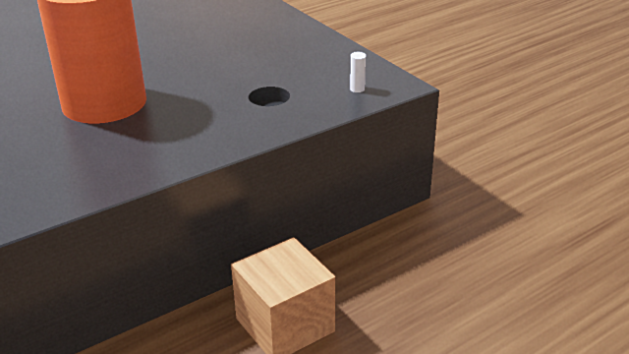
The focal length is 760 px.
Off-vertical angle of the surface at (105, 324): 0°
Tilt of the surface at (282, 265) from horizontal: 0°
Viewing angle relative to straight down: 56°
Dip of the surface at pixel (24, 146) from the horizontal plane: 0°
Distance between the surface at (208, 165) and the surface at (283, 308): 2.1 inches
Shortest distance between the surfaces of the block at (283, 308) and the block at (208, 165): 0.6 inches
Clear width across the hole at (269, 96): 0.6 inches
